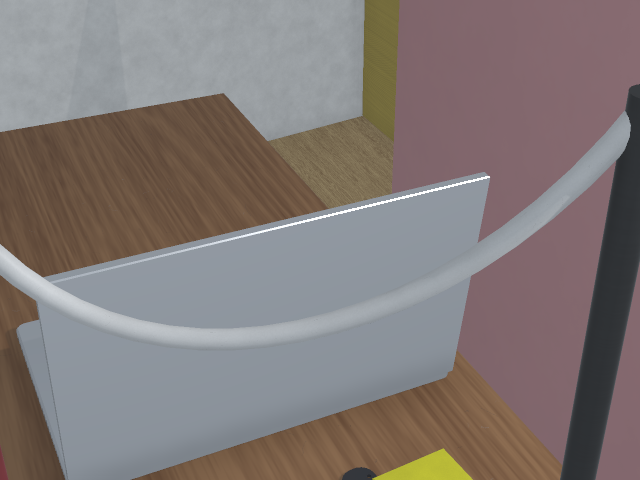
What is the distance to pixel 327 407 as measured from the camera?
0.830 meters

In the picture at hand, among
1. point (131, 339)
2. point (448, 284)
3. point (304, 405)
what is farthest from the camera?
point (304, 405)

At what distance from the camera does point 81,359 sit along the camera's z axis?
0.675 meters

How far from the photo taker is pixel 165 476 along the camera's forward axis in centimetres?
77.9

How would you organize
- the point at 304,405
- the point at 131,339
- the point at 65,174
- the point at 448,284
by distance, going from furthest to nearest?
the point at 65,174, the point at 304,405, the point at 131,339, the point at 448,284

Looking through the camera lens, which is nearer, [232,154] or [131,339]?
[131,339]

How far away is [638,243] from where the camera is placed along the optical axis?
455 mm

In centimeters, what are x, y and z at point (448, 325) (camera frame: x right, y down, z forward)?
(11.0, 7.4, 83.5)

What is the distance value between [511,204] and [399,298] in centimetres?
87.7

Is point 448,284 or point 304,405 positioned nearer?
point 448,284

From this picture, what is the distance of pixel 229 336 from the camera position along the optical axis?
0.504 metres

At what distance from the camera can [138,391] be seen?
0.718 metres

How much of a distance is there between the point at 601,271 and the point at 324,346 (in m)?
0.345

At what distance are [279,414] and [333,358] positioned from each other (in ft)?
0.220

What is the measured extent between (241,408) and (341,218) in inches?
7.39

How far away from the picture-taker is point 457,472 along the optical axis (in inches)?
29.67

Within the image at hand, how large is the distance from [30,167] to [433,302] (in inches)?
25.48

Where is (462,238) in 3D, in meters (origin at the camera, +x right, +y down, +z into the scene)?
(0.114, -0.001, 0.774)

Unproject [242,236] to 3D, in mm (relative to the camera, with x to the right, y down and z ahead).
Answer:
(-54, -2, 672)

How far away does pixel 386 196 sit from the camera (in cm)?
71.7

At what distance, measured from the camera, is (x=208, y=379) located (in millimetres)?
743

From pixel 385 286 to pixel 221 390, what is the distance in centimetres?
15.2
